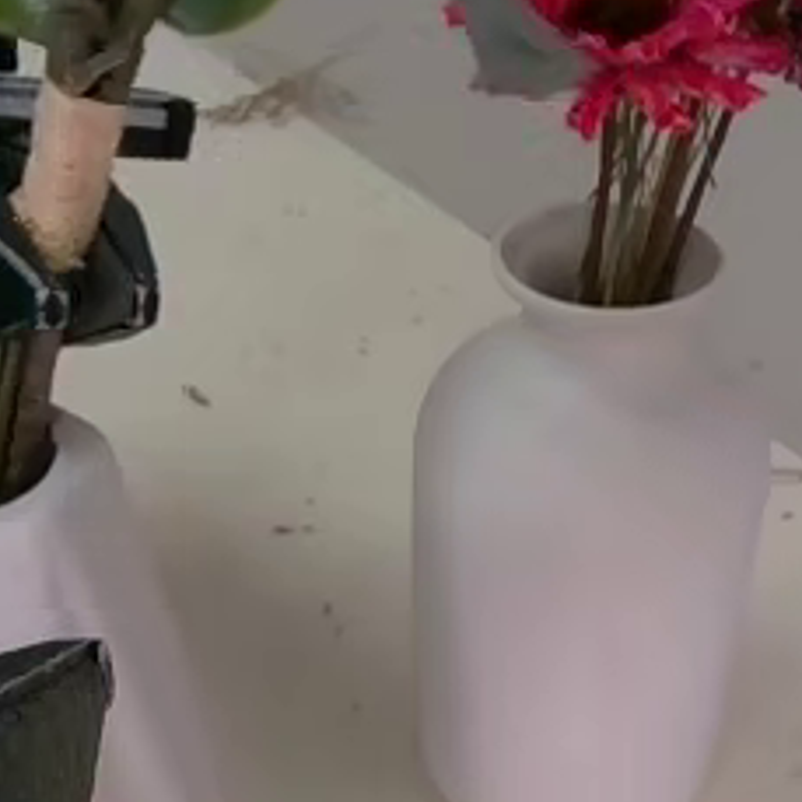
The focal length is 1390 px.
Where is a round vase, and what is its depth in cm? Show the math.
Pixel: (590, 576)
Edge pixels: (415, 528), (761, 528)
Apparent size = 761 - 415 = 346 px
True size ≈ 7.4 cm
Distance from the camera = focal length · true size / apparent size = 1390 · 7.4 / 346 = 29.7 cm
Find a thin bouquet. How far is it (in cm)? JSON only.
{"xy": [660, 8], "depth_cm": 24.2}
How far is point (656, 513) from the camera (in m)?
0.27
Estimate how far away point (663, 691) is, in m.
0.30
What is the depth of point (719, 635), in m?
0.31
